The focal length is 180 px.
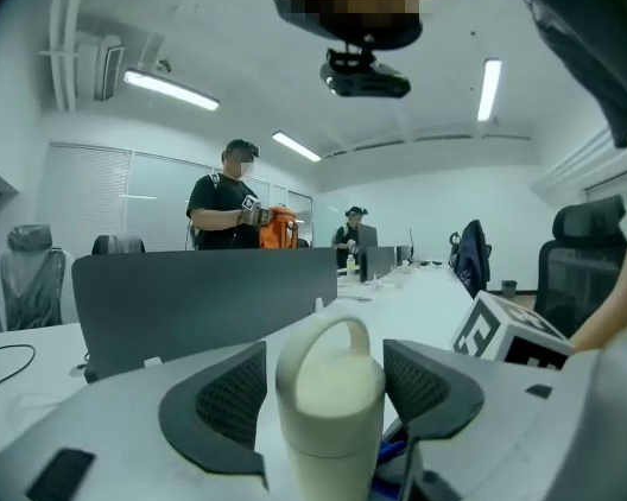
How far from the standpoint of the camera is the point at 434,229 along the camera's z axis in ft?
9.370

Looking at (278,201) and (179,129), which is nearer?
(179,129)

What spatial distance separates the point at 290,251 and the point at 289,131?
11.908ft

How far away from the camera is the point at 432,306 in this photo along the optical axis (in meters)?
0.597

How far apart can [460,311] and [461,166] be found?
346.9cm

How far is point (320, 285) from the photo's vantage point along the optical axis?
0.666 meters

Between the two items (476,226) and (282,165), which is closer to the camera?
(476,226)

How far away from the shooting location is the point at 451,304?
1.937 ft

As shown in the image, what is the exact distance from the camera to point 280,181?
340.9cm

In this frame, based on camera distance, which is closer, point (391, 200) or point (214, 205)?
point (214, 205)

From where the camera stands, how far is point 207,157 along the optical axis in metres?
2.263

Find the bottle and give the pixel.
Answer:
[329,432]

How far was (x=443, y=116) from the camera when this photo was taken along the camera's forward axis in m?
2.237

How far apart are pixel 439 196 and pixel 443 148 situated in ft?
3.259

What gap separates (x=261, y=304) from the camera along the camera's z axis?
0.448 m

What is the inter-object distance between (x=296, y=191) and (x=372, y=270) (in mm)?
3085

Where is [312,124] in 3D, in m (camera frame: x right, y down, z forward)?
(-0.030, -2.410, 3.021)

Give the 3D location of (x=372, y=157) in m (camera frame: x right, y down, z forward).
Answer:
(1.270, -2.064, 3.577)
